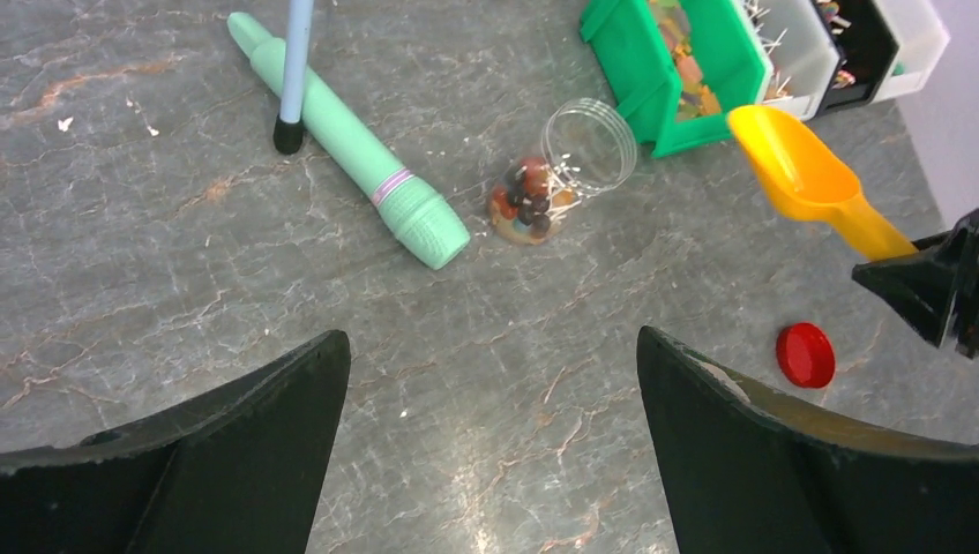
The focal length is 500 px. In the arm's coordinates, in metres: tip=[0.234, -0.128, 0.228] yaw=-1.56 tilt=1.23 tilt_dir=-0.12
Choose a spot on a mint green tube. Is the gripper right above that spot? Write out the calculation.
Mint green tube: at (423, 222)
Where the gripper would land: (385, 399)
Offset right in the picture ≈ 0.011 m
Offset up in the picture ≈ 0.115 m
Picture right, in the arm's axes = (cos(yaw), sin(yaw)) = (cos(-1.56), sin(-1.56)) = (0.011, -1.000)
Picture up, in the arm's axes = (-sin(yaw), cos(yaw)) = (1.000, 0.011)
Move = offset right × picture right + offset up × picture up = 0.011 × (0.011, -1.000) + 0.115 × (1.000, 0.011) = (0.115, -0.010) m
Target = tip + move = (0.234, -0.128) + (0.115, -0.010) = (0.349, -0.138) m
Length of the move = √(0.115² + (-0.010)²) = 0.115 m
Lined up (within 0.02 m)? 0.115 ≥ 0.02, so no
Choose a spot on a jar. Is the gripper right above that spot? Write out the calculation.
Jar: at (576, 162)
Where the gripper would land: (385, 399)
Offset right in the picture ≈ 0.092 m
Offset up in the picture ≈ 0.137 m
Picture right, in the arm's axes = (cos(yaw), sin(yaw)) = (cos(-1.56), sin(-1.56)) = (0.011, -1.000)
Picture up, in the arm's axes = (-sin(yaw), cos(yaw)) = (1.000, 0.011)
Move = offset right × picture right + offset up × picture up = 0.092 × (0.011, -1.000) + 0.137 × (1.000, 0.011) = (0.138, -0.090) m
Target = tip + move = (0.234, -0.128) + (0.138, -0.090) = (0.372, -0.218) m
Length of the move = √(0.138² + (-0.090)²) = 0.165 m
Lined up (within 0.02 m)? 0.165 ≥ 0.02, so no
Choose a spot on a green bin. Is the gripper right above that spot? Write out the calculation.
Green bin: at (620, 31)
Where the gripper would land: (385, 399)
Offset right in the picture ≈ 0.184 m
Offset up in the picture ≈ 0.327 m
Picture right, in the arm's axes = (cos(yaw), sin(yaw)) = (cos(-1.56), sin(-1.56)) = (0.011, -1.000)
Picture up, in the arm's axes = (-sin(yaw), cos(yaw)) = (1.000, 0.011)
Move = offset right × picture right + offset up × picture up = 0.184 × (0.011, -1.000) + 0.327 × (1.000, 0.011) = (0.329, -0.180) m
Target = tip + move = (0.234, -0.128) + (0.329, -0.180) = (0.563, -0.308) m
Length of the move = √(0.329² + (-0.180)²) = 0.375 m
Lined up (within 0.02 m)? 0.375 ≥ 0.02, so no
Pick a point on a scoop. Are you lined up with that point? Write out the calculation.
Scoop: at (811, 184)
Where the gripper would land: (385, 399)
Offset right in the picture ≈ 0.309 m
Offset up in the picture ≈ 0.165 m
Picture right, in the arm's axes = (cos(yaw), sin(yaw)) = (cos(-1.56), sin(-1.56)) = (0.011, -1.000)
Picture up, in the arm's axes = (-sin(yaw), cos(yaw)) = (1.000, 0.011)
Move = offset right × picture right + offset up × picture up = 0.309 × (0.011, -1.000) + 0.165 × (1.000, 0.011) = (0.168, -0.307) m
Target = tip + move = (0.234, -0.128) + (0.168, -0.307) = (0.402, -0.435) m
Length of the move = √(0.168² + (-0.307)²) = 0.350 m
Lined up (within 0.02 m)? 0.350 ≥ 0.02, so no
